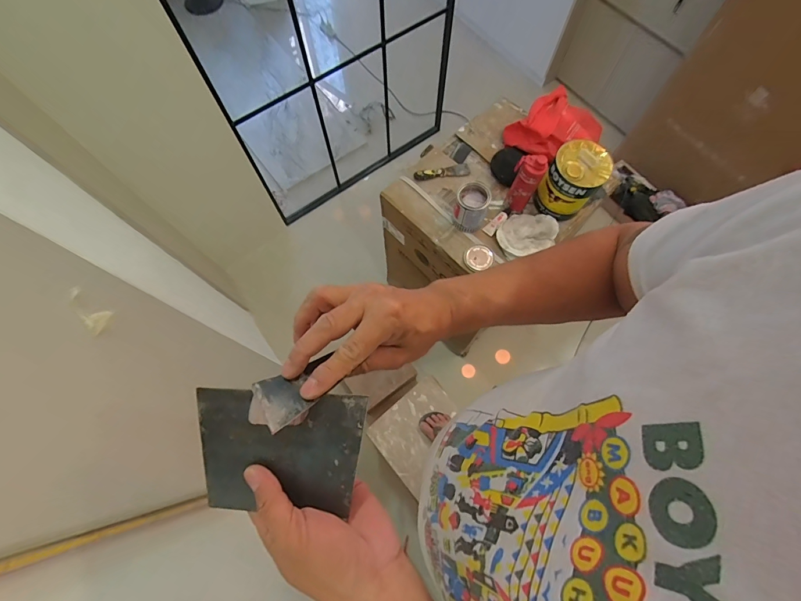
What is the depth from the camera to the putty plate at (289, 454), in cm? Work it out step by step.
Edges: (200, 442), (361, 442)
True size parallel to the image plane ≈ 12.7 cm
Size in the image = 361 − 200 = 161 px
Focal length ≈ 370 px
Distance = focal length × true size ÷ size in the image = 370 × 12.7 ÷ 161 = 29.2 cm
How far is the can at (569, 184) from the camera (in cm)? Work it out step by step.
Edges: (596, 142), (554, 217)
True size parallel to the image plane ≈ 25.9 cm
Size in the image = √((596 − 554)² + (217 − 142)²) = 86 px
Distance = focal length × true size ÷ size in the image = 370 × 25.9 ÷ 86 = 111.4 cm
